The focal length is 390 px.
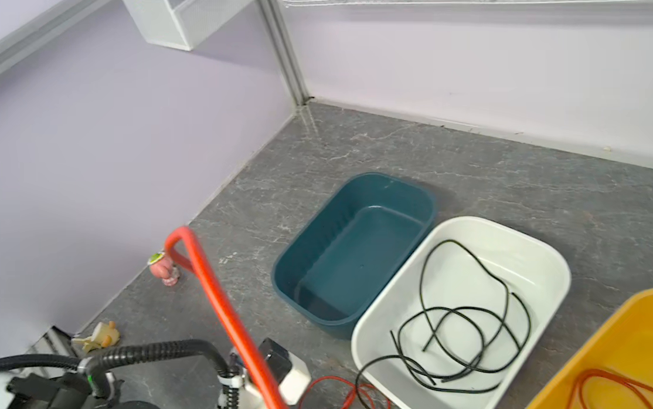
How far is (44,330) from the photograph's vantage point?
0.696 metres

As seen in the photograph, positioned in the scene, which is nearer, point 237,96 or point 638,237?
point 638,237

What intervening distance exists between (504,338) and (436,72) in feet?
1.528

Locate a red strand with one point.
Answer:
(223, 314)

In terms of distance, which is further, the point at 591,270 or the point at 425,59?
the point at 425,59

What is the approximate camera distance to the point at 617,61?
22.23 inches

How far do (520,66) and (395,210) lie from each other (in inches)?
11.16

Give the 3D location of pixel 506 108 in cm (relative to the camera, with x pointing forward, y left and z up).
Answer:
(70.4, -30.5, 15.0)

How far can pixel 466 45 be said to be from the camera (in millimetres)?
684

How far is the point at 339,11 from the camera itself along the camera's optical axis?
0.807 meters

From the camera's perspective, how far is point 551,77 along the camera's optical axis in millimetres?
629

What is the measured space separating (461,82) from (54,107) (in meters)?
0.692

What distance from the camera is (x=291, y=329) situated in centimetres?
56.9

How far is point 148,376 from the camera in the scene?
1.920 feet

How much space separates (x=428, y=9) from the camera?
27.18 inches

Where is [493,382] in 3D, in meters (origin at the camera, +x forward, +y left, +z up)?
(0.439, -0.188, -0.189)

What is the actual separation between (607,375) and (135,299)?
0.714 metres
